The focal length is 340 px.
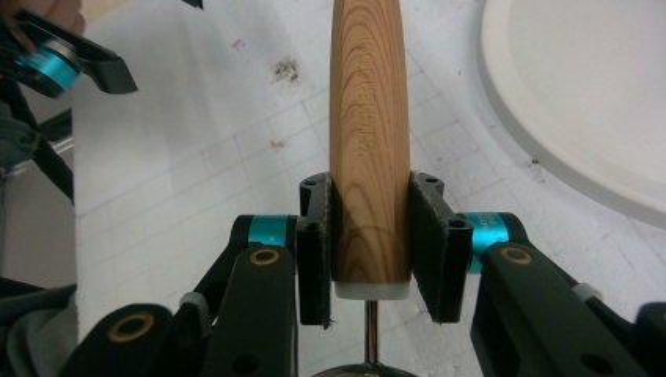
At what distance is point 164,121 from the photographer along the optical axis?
0.781 ft

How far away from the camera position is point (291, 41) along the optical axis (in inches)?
9.25

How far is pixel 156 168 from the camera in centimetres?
22.3

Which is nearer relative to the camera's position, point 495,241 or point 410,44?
point 495,241

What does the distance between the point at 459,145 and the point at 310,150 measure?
8.1 centimetres

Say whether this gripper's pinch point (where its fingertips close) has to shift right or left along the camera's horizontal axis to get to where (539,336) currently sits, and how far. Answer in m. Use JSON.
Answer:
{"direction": "right", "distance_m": 0.021}

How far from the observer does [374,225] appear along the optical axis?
0.289 feet

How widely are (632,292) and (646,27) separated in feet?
0.409

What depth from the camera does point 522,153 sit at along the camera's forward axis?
0.165m

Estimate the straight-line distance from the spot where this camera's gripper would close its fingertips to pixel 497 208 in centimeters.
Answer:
8.1

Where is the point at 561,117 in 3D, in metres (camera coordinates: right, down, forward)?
(0.105, -0.032, 0.156)

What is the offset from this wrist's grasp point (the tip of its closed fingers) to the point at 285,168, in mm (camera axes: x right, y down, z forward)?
(-36, -17, 84)

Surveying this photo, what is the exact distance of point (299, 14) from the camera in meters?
0.243

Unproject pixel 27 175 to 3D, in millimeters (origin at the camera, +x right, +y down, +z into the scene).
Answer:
(-1110, -44, 1229)

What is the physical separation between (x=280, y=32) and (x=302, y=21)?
0.017m

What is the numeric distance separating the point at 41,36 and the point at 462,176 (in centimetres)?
18.8

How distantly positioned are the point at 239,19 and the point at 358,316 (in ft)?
0.750

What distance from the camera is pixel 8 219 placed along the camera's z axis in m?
1.175

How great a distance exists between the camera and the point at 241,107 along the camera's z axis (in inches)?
8.80

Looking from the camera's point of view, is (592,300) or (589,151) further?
(589,151)

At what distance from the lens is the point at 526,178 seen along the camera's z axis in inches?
6.29

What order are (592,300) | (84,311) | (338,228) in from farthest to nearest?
(84,311) → (338,228) → (592,300)

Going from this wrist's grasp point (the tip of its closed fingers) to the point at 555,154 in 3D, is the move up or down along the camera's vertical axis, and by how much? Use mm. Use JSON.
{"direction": "up", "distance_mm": 21}

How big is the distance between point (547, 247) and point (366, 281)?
0.102 meters

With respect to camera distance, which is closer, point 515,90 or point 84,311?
point 515,90

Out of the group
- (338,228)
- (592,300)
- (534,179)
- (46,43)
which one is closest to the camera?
(592,300)

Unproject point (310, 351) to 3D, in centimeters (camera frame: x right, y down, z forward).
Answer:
(-1.1, 7.5, 15.6)
